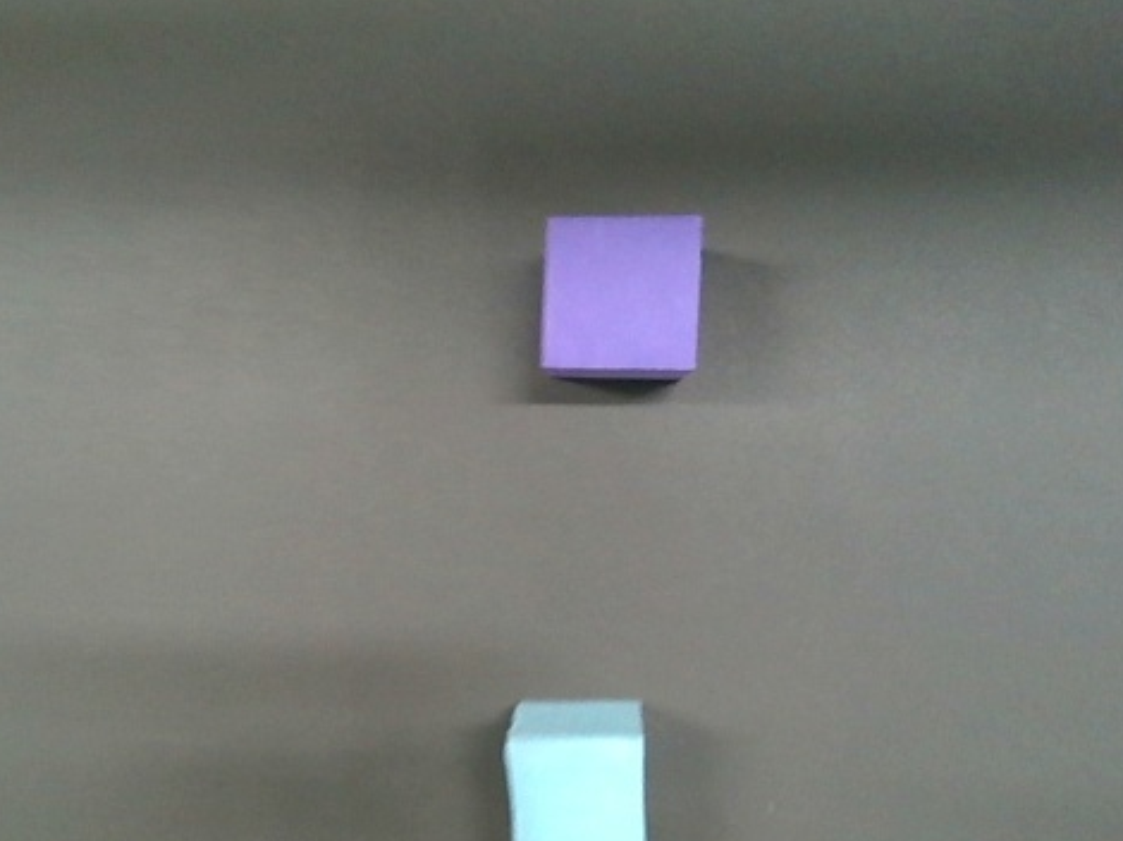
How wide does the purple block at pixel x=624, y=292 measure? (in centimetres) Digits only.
6.3

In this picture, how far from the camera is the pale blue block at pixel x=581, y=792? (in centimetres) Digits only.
38.9

